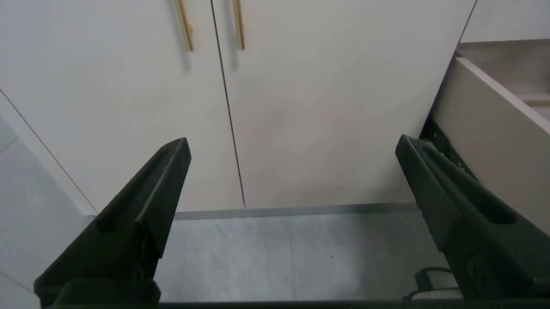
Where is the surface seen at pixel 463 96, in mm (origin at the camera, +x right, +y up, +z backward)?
(342, 110, -506)

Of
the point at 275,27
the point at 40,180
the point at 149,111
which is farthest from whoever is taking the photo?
the point at 40,180

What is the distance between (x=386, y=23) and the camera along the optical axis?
0.447 meters

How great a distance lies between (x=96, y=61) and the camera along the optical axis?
45.7 centimetres

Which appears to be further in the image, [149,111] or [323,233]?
[323,233]

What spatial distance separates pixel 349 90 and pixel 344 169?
0.218 m

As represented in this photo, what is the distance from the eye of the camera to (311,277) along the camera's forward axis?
0.736 m

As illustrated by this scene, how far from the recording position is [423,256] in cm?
76.8

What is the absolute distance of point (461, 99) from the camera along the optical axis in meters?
0.510

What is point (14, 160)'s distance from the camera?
1.790 ft

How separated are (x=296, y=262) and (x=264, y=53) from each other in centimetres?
54.9

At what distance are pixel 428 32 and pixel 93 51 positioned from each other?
21.37 inches

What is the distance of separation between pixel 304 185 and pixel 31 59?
58.4 centimetres

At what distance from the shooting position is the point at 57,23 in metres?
0.414

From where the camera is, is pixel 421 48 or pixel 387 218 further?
pixel 387 218

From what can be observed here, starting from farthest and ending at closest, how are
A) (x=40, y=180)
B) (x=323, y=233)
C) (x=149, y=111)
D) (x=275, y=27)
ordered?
(x=323, y=233)
(x=40, y=180)
(x=149, y=111)
(x=275, y=27)

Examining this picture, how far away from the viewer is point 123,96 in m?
0.506

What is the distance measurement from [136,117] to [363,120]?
0.450 metres

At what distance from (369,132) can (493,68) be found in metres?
0.324

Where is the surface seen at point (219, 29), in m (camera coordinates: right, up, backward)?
(-0.085, 0.200, -0.439)

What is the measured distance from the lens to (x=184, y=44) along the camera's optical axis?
45.0 cm

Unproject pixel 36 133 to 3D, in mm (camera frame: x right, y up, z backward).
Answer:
(-463, 47, -546)

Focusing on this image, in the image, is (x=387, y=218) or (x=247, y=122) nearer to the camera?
(x=247, y=122)
